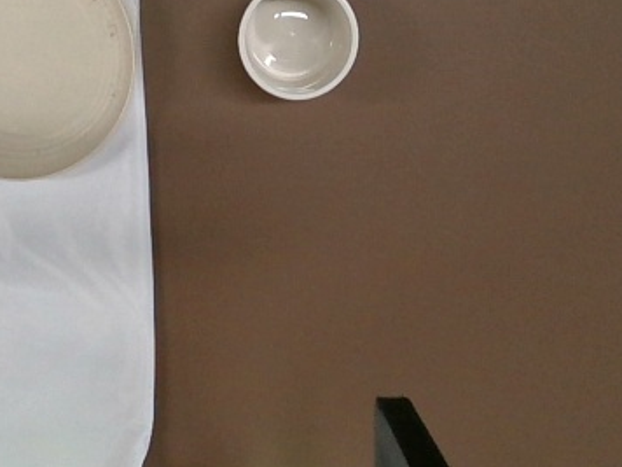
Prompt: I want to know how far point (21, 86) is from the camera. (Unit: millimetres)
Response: I'd estimate 579mm.

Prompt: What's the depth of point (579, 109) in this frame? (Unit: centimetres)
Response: Approximately 64.9cm.

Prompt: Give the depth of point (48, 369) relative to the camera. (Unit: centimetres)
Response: 67.0cm or so.

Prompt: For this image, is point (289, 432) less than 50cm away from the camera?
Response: No.

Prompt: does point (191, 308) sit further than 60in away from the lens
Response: No.

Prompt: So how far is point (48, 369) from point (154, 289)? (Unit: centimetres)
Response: Looks like 13.9cm.

